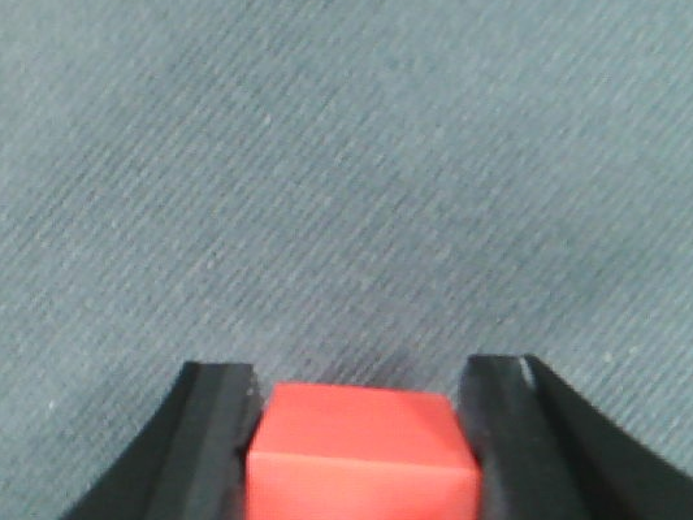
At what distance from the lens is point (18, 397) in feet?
0.459

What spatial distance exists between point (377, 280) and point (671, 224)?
6.6cm

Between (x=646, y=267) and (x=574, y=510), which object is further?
(x=646, y=267)

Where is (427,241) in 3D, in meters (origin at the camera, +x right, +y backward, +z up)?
(0.018, -0.141, 0.004)

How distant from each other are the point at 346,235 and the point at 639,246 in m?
0.064

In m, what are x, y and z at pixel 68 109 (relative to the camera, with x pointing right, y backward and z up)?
(-0.060, -0.140, 0.033)

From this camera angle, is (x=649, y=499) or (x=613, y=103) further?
(x=613, y=103)

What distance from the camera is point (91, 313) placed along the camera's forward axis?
0.140 metres

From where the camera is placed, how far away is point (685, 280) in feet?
0.466

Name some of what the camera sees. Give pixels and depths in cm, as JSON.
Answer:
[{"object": "magnetic block", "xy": [363, 475], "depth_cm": 9.1}]

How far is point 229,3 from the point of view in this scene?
14.0 centimetres

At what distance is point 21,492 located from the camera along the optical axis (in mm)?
140

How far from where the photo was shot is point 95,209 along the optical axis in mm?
140

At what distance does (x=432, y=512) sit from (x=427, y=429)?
13 mm

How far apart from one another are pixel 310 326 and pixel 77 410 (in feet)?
0.171

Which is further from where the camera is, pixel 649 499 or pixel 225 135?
pixel 225 135

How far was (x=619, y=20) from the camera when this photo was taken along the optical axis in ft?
0.464

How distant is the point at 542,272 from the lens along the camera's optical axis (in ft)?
0.465
